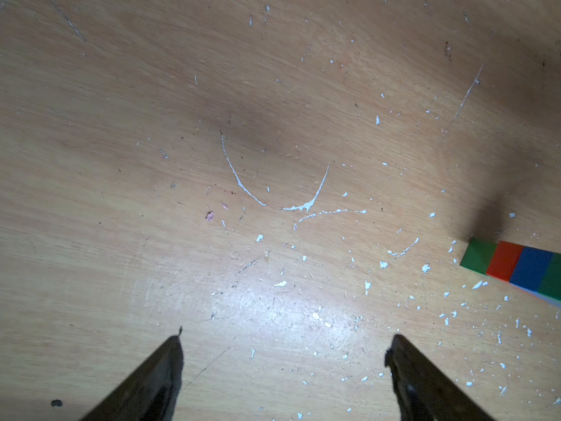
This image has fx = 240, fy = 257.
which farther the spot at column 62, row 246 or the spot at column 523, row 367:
the spot at column 523, row 367
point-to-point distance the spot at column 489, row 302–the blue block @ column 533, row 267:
11.0 cm
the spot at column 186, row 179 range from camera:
19.5 cm
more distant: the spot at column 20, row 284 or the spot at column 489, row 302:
the spot at column 489, row 302
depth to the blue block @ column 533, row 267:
18.8 cm
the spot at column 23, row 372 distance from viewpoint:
18.8 cm
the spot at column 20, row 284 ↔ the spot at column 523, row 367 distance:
53.8 cm
